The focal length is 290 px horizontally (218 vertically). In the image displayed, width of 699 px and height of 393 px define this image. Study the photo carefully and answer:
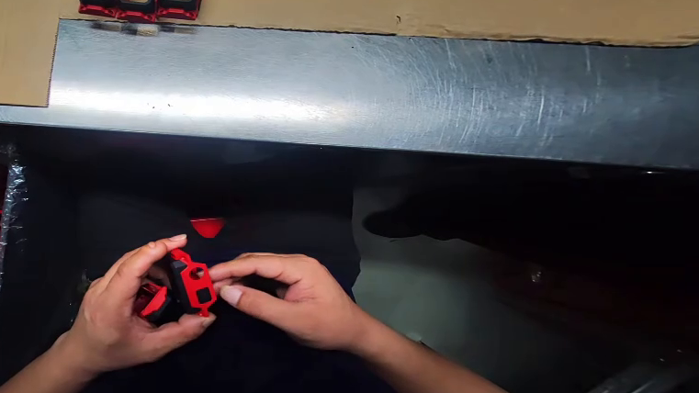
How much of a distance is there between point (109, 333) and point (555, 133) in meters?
0.400

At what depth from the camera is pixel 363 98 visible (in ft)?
0.922

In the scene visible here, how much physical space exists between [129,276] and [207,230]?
34.3 centimetres

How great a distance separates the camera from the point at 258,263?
216 mm

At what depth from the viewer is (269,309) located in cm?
19.7

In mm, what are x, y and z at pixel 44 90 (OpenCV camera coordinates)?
(-225, -120, 156)

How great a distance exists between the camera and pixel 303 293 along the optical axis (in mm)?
220

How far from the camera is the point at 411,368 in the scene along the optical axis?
266mm

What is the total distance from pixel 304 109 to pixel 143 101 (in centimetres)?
13.5

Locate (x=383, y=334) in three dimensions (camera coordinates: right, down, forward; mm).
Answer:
(22, 133, 259)

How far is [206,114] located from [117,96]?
0.258 ft

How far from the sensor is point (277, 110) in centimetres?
25.0

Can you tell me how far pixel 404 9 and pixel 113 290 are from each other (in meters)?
0.363

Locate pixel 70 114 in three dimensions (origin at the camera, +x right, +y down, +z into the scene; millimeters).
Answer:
(-207, -94, 169)

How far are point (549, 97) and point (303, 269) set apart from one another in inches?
10.72

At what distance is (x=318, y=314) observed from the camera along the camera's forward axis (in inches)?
8.30

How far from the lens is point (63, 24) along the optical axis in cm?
16.3

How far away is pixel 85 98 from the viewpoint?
174 mm
